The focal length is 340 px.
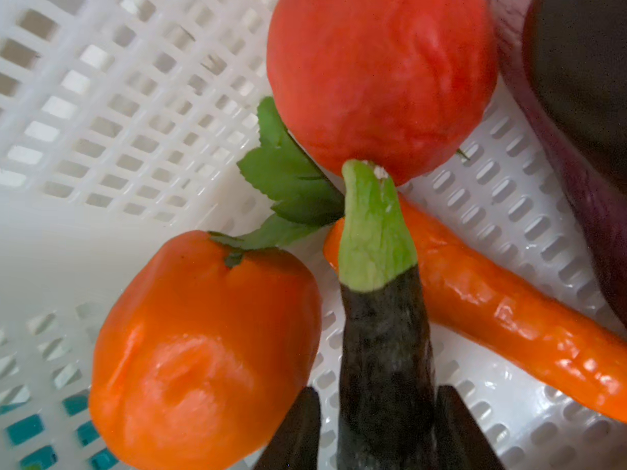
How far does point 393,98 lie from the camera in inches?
3.39

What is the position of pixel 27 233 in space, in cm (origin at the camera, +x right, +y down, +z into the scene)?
(-10.3, -0.2, 15.0)

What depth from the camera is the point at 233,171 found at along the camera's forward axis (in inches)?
6.92

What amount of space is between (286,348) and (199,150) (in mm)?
92

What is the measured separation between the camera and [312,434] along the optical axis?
0.07m

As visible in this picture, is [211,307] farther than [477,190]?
No

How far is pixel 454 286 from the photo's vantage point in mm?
108

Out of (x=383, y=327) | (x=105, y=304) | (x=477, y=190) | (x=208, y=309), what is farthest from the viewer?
(x=105, y=304)

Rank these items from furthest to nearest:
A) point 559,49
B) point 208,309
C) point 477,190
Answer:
point 477,190 > point 208,309 > point 559,49

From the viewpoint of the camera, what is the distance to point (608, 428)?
0.11 metres

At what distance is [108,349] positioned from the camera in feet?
0.38

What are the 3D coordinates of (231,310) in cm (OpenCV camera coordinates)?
(-2.3, 2.1, 10.9)

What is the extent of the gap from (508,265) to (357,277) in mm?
77

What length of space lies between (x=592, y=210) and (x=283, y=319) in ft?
0.34

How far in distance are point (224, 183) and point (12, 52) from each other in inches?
3.24

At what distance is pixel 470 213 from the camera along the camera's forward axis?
135 millimetres

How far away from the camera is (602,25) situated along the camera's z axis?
0.05 meters

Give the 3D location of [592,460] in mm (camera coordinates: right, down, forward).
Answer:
(103, 79, 114)

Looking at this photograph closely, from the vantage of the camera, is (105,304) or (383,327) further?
(105,304)

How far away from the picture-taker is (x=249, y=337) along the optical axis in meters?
0.11

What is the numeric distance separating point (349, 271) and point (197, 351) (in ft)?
0.16

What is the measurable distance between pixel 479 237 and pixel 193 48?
0.419 ft
